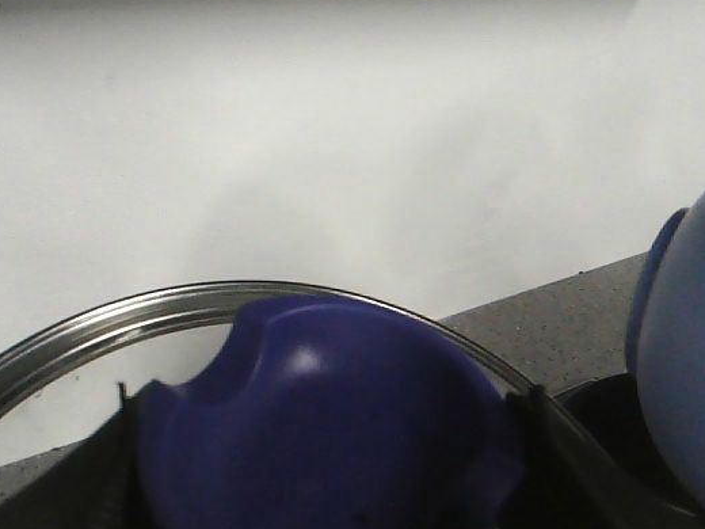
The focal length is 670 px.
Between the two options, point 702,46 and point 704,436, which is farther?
point 702,46

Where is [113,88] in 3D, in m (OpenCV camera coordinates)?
(-0.108, -0.079, 0.299)

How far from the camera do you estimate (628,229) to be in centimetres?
61.3

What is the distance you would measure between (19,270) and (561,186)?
15.15 inches

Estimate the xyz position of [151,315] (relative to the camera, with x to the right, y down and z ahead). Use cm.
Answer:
(-5.5, 1.4, 18.2)

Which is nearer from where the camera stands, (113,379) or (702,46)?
(113,379)

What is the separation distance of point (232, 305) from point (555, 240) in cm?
42.2

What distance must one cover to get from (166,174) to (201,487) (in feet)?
0.86

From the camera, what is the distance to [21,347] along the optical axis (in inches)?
6.47

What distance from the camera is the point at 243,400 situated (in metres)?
0.11

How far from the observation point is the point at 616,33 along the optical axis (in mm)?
456

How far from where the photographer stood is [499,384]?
0.599 feet

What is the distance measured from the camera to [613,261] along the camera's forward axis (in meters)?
0.63

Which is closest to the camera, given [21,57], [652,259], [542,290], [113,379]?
[652,259]

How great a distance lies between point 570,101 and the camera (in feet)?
1.54

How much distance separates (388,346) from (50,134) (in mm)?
234

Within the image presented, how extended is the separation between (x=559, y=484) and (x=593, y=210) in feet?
1.68

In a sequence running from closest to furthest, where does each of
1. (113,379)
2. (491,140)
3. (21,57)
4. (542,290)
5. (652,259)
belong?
(652,259)
(21,57)
(113,379)
(491,140)
(542,290)

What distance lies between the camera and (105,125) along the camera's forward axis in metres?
0.31

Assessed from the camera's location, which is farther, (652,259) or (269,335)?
(652,259)

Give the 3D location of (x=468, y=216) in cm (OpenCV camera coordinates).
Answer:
(8.4, -3.5, 48.3)

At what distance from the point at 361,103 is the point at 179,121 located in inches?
4.17

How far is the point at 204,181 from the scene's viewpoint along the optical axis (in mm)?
349
